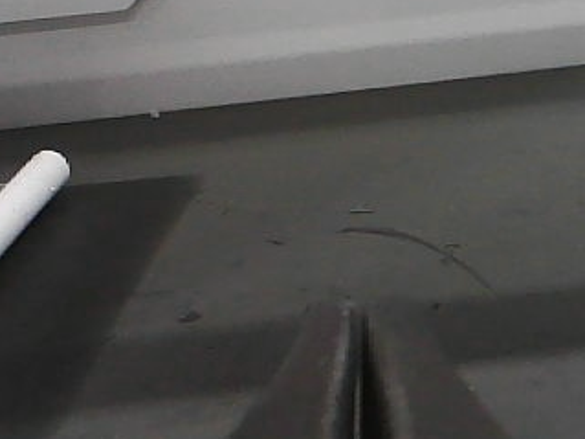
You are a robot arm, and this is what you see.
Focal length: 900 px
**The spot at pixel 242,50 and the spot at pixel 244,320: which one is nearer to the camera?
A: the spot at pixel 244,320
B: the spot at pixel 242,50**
A: the spot at pixel 244,320

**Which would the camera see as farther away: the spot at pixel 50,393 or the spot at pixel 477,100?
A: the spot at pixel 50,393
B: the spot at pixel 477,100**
B: the spot at pixel 477,100

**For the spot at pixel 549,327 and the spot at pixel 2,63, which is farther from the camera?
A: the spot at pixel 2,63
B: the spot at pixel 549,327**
A: the spot at pixel 2,63

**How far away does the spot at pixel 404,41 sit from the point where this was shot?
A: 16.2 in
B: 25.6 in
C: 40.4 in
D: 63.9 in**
C: 40.4 in

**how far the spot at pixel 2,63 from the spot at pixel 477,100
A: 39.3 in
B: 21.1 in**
B: 21.1 in

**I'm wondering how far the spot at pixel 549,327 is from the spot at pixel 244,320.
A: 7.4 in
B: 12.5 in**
A: 7.4 in

